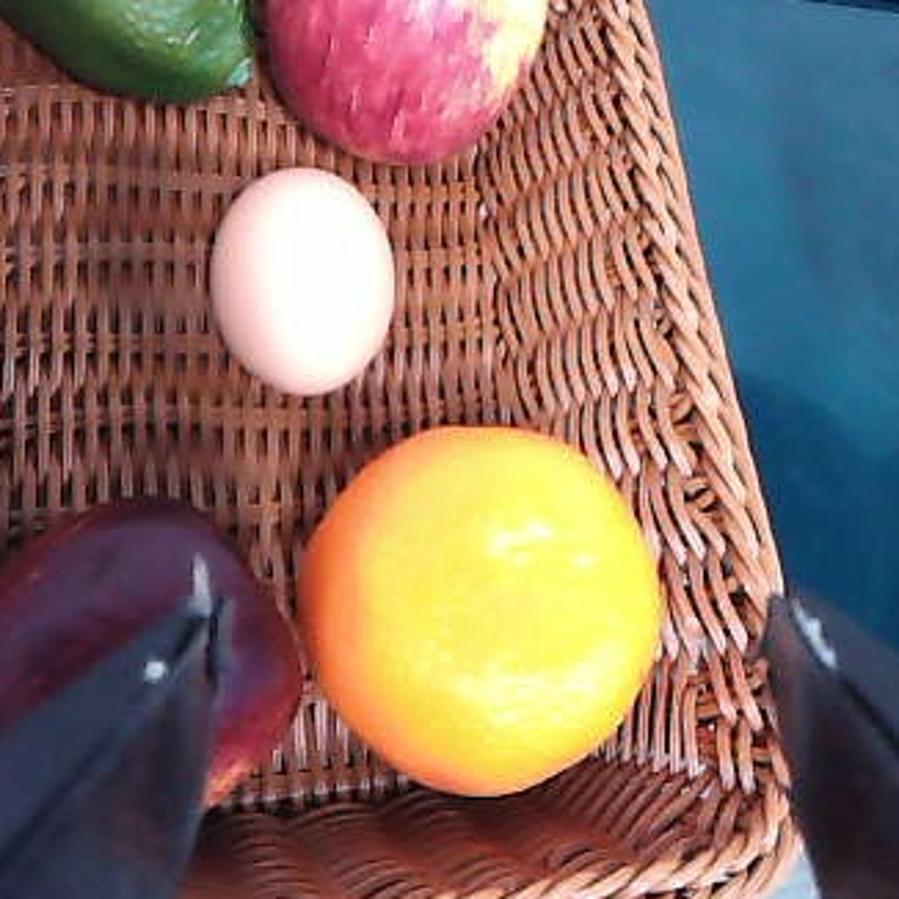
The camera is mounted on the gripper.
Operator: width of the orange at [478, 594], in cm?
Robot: The orange at [478, 594] is roughly 7.3 centimetres across.
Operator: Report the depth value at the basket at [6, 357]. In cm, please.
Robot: Along the camera's viewing axis, the basket at [6, 357] is 29.3 centimetres out.
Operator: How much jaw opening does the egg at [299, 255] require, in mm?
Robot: Edge to edge, the egg at [299, 255] spans 42 millimetres.
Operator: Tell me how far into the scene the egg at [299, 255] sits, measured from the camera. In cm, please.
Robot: In camera coordinates, the egg at [299, 255] has a depth of 28.7 centimetres.
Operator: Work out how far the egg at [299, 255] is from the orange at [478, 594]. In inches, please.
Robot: The direct distance between the egg at [299, 255] and the orange at [478, 594] works out to 3.5 inches.
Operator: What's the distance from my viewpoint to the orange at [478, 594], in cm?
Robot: The orange at [478, 594] appears at a camera distance of 25.0 centimetres.
